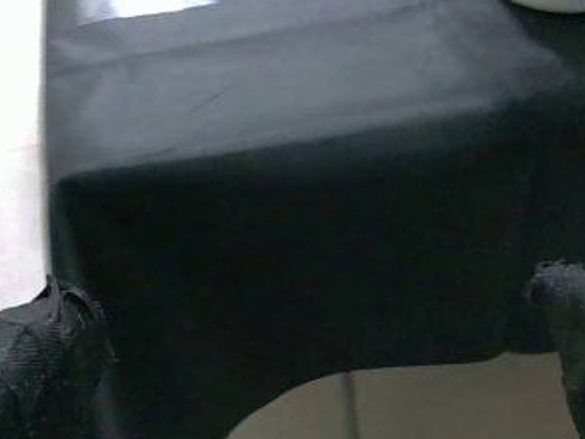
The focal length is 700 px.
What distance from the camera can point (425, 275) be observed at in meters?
0.25

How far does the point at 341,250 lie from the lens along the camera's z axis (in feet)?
0.77

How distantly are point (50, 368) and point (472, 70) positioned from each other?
19.8 centimetres

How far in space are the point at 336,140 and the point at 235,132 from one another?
32 mm

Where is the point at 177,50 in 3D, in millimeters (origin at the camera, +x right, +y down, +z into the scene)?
(-43, -63, 265)

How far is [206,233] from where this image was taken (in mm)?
220

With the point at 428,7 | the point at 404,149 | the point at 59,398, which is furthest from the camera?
the point at 428,7

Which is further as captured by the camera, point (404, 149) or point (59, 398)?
point (404, 149)

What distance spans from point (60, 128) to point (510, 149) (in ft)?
0.48

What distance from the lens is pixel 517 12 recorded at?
268 mm

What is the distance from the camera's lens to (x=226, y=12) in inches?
11.21

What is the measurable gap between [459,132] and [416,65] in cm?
3.5

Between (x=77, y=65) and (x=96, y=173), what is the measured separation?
67 millimetres

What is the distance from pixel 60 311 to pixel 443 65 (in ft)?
0.62

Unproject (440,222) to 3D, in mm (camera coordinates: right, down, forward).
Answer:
(50, 2, 236)

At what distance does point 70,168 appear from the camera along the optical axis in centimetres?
21.7

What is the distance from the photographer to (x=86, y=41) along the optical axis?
0.27m

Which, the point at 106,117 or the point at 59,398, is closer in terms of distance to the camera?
the point at 59,398

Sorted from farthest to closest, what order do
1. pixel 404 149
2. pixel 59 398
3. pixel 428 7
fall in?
pixel 428 7 → pixel 404 149 → pixel 59 398

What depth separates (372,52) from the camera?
0.838ft

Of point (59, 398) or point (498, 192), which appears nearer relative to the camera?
point (59, 398)

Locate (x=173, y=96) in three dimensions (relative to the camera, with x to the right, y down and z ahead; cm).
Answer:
(-4.1, -4.2, 24.2)

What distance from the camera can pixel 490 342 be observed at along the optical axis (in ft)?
0.89
